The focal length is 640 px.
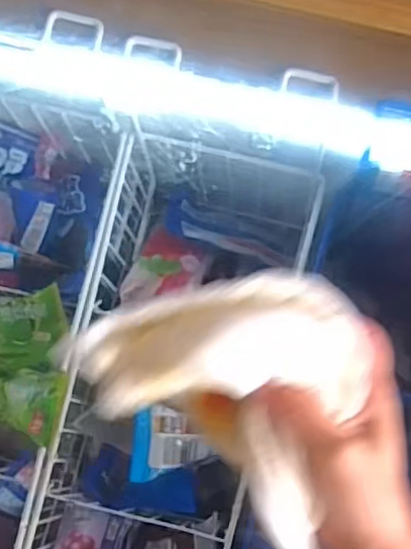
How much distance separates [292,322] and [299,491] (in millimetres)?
86

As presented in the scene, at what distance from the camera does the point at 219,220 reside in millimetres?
730

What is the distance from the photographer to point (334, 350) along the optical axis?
1.077 feet

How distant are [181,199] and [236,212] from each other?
0.226ft

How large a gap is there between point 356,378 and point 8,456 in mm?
511

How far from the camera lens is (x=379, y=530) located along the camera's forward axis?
0.995ft

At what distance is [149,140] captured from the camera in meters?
0.643

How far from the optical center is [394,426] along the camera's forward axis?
0.331m

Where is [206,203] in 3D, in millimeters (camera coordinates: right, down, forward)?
(2, -72, 734)

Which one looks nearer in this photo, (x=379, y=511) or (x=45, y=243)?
(x=379, y=511)

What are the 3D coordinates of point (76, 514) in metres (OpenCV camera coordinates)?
(-0.136, 0.251, 0.648)

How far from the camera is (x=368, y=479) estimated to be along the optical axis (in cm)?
30.6

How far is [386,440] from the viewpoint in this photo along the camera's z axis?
0.323m

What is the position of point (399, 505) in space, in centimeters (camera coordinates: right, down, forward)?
(10.0, 11.9, 31.2)

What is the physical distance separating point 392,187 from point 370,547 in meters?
0.362

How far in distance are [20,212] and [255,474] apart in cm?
46.7

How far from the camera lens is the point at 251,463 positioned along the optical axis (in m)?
0.312

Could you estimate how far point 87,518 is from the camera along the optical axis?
63.9 cm

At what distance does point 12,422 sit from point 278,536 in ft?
1.201
